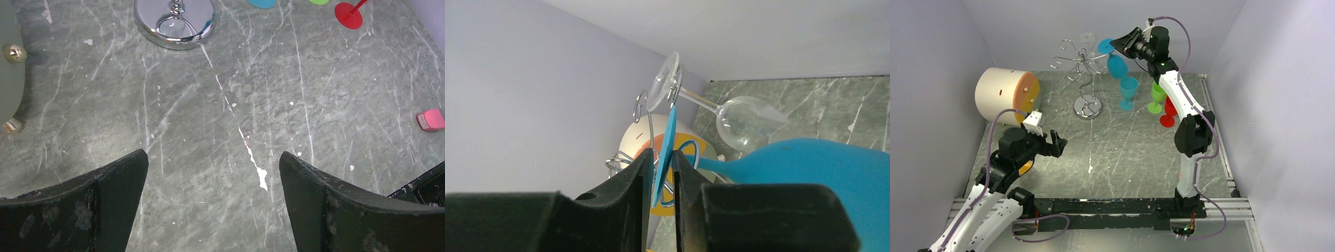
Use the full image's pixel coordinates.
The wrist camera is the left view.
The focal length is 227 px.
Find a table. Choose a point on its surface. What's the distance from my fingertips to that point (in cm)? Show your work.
Where the fingertips would meet: pixel (212, 154), depth: about 14.9 cm
Table: pixel (212, 163), depth: about 35.4 cm
Ahead = object depth - fingertip depth = 35.4 - 14.9 = 20.5 cm
Right of the fingertips: about -0.8 cm
Down from the fingertips: about 3.9 cm
Total distance = sqrt(ahead^2 + right^2 + down^2) = sqrt(20.5^2 + (-0.8)^2 + 3.9^2) = 20.9 cm
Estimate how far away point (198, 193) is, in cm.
33.7
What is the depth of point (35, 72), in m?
0.334
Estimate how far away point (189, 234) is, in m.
0.318
